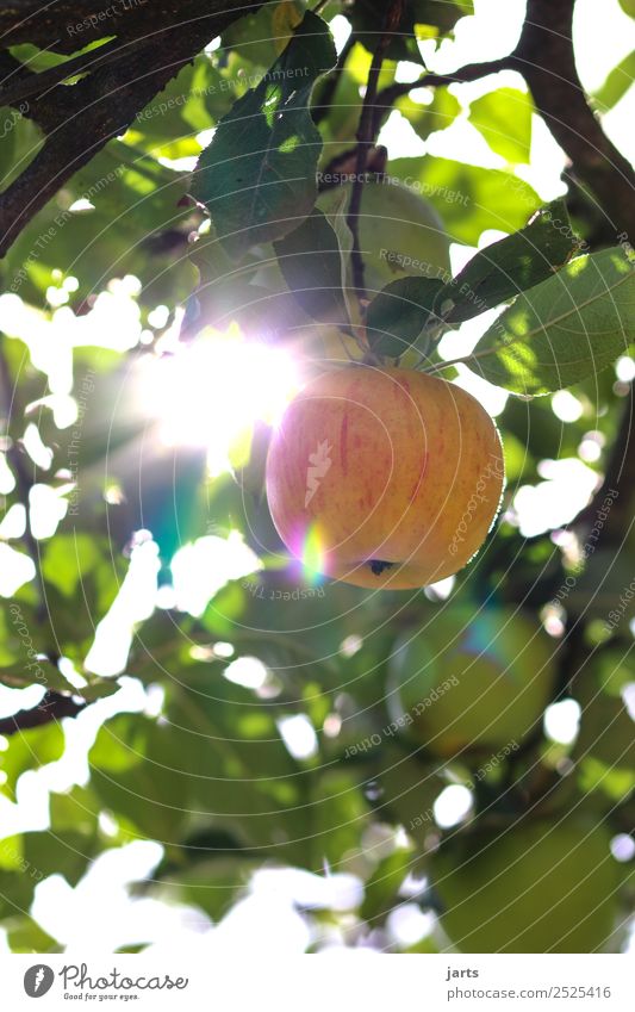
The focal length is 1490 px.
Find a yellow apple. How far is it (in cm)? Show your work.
Pixel: (385, 477)
Opposite edges: (266, 470), (502, 484)
Size in pixels = sqrt((502 - 266)**2 + (484 - 470)**2) = 236 px
Actual size ~ 7.1 cm
Depth = focal length * actual size / size in pixels = 1490 * 7.1 / 236 = 44.8 cm
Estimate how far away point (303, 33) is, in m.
0.46
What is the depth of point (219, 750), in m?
0.66
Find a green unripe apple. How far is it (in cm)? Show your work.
Pixel: (528, 889)
Opposite edges: (440, 899), (616, 880)
Size in pixels = sqrt((616 - 440)**2 + (899 - 880)**2) = 177 px
Actual size ~ 7.0 cm
Depth = focal length * actual size / size in pixels = 1490 * 7.0 / 177 = 58.9 cm
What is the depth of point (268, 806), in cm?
65.8
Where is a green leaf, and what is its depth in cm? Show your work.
Pixel: (268, 149)
Opposite edges: (228, 252), (318, 18)
Size in pixels = sqrt((318 - 228)**2 + (252 - 18)**2) = 251 px
Actual size ~ 7.3 cm
Depth = focal length * actual size / size in pixels = 1490 * 7.3 / 251 = 43.3 cm
